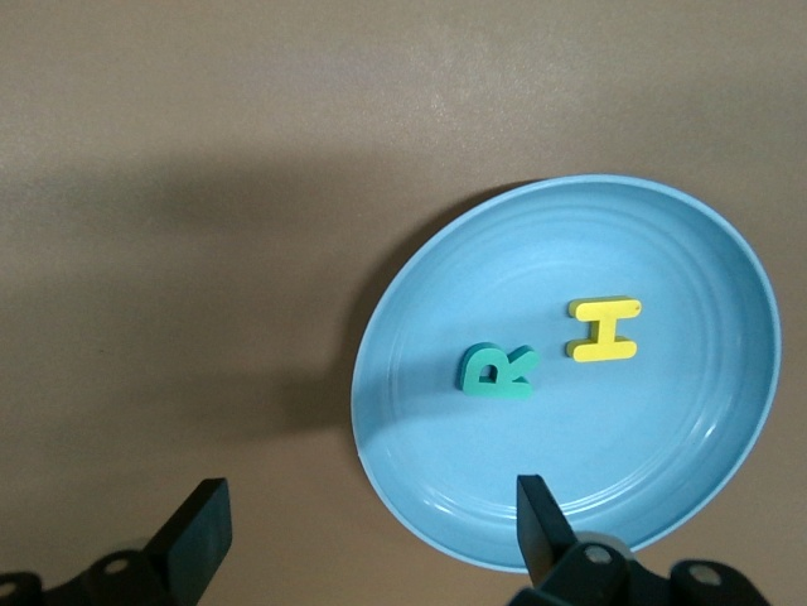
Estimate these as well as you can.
Prompt: What's the approach-axis offset to the blue plate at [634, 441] from the fingertips? [mm] Roughly is fine. Leave out the unit.
Response: 86

Prompt: Do we move right or left to line up with the blue plate?
Response: right

